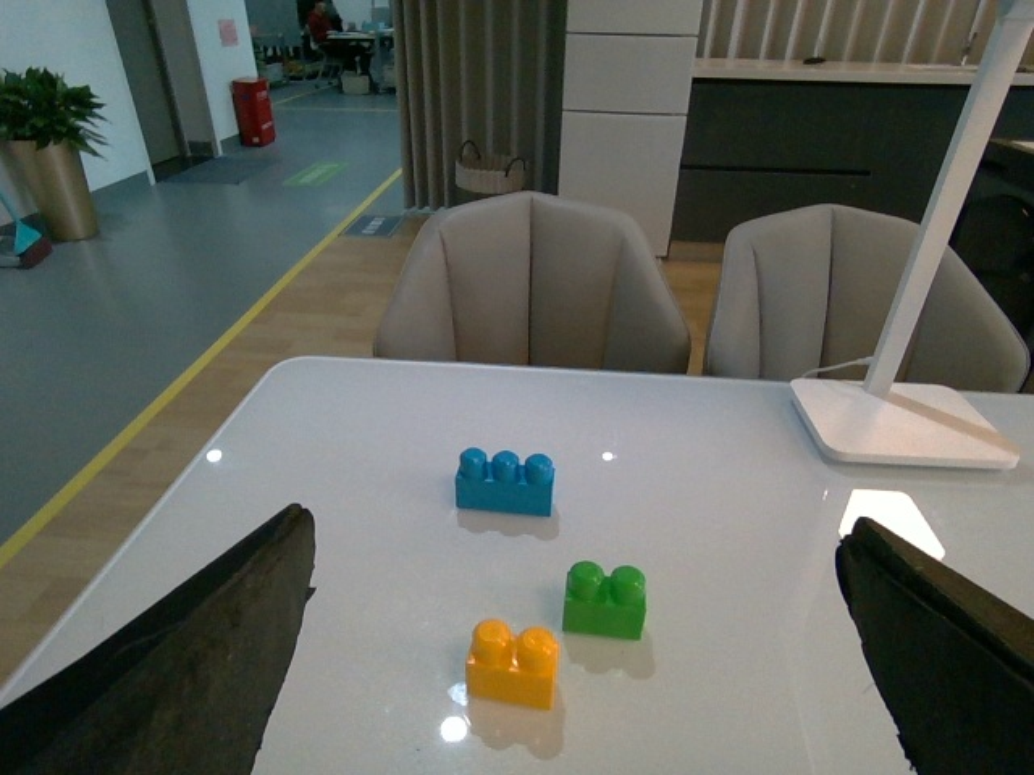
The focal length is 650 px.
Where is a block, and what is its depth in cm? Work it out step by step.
Location: (511, 669)
Edge pixels: (467, 656), (556, 670)
Span in pixels = √((556 - 467)² + (670 - 656)²) = 90 px
Physical span ≈ 6.3 cm
Depth = focal length · physical span / span in pixels = 650 · 6.3 / 90 = 45.5 cm
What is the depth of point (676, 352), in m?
0.96
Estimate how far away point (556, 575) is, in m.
0.58
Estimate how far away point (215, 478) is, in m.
0.70
